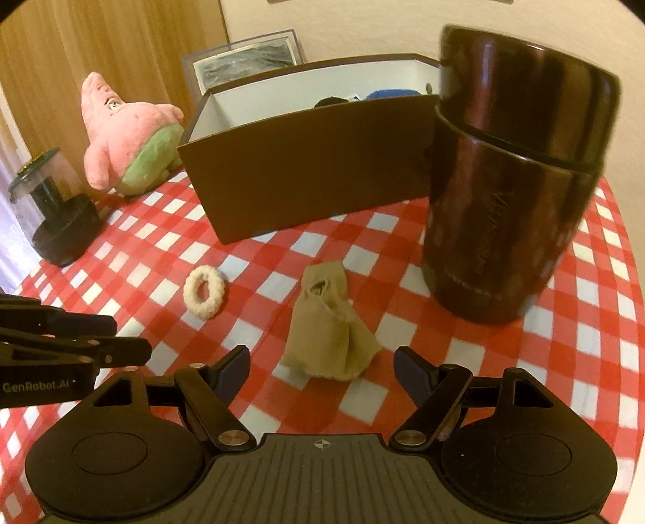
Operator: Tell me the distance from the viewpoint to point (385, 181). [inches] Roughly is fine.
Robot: 11
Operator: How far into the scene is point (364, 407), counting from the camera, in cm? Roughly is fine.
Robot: 18
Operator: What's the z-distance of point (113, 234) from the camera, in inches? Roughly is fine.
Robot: 14
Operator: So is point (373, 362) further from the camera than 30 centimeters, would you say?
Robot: no
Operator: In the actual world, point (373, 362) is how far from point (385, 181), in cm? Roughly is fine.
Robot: 18
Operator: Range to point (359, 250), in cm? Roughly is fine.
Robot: 27
